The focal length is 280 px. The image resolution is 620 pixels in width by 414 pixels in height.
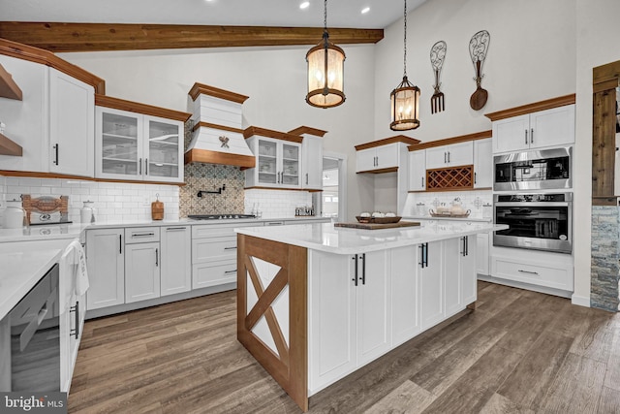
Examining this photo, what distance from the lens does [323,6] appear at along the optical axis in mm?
4398

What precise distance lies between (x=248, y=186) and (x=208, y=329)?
2.30 m

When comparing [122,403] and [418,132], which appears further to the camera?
[418,132]

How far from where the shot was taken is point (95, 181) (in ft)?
10.7

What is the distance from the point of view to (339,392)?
170 centimetres

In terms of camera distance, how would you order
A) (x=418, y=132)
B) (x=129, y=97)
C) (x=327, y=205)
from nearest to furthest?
(x=129, y=97) < (x=418, y=132) < (x=327, y=205)

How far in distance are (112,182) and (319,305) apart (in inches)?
123

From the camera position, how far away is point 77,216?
3.17 metres

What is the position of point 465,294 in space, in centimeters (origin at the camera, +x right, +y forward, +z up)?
(152, 277, -85)

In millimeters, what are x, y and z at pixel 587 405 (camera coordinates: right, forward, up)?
(1561, 1586, -1117)

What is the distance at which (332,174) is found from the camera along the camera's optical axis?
8234 mm

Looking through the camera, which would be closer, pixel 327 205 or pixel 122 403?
pixel 122 403

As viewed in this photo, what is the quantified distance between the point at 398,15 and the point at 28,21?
5.91 metres

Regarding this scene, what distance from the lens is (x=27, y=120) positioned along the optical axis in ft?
7.99

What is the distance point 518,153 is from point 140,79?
5064 mm

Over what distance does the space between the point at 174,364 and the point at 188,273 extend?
145cm

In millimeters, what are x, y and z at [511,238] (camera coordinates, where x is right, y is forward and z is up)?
(2748, 3855, -437)

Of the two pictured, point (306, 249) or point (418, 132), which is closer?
point (306, 249)

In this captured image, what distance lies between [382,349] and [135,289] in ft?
8.44

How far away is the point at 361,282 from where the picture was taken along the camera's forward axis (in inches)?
69.6

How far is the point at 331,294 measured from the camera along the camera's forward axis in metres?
1.64

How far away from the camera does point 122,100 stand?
3125 millimetres

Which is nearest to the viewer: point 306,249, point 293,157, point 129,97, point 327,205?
point 306,249
